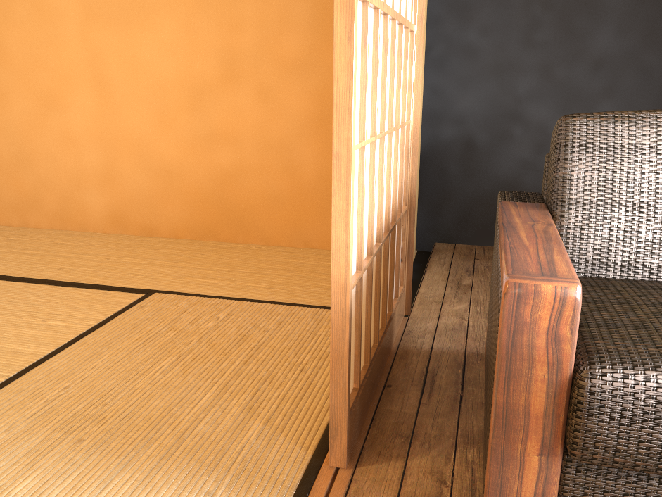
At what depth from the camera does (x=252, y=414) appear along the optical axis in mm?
1611

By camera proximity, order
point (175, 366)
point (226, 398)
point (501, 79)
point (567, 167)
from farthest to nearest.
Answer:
point (501, 79), point (175, 366), point (226, 398), point (567, 167)

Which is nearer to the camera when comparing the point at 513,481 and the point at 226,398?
the point at 513,481

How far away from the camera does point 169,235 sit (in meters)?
3.39

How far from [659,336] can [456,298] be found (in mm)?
1403

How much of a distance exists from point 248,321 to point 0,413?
854 mm

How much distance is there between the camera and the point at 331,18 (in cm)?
290

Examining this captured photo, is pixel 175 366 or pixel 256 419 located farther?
pixel 175 366

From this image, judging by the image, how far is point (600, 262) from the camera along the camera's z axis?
1.51 meters

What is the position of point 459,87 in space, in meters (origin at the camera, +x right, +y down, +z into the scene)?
(0.64, -0.80, 3.13)

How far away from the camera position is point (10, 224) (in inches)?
143

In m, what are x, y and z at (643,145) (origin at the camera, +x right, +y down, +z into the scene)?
(0.76, -0.25, 1.51)

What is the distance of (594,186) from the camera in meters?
1.52

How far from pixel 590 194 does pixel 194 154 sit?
2207 mm

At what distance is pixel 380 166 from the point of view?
1624mm

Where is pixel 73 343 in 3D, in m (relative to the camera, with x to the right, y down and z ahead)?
(-0.84, 0.31, 2.03)

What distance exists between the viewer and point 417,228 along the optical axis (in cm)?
336

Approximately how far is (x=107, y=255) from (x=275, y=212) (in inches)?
33.3

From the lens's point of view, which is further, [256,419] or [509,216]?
[256,419]

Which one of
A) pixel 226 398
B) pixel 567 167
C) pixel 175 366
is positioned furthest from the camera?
pixel 175 366

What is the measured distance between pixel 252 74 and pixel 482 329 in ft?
5.58

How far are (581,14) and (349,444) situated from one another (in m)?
2.44

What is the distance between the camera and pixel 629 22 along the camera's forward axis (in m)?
2.88
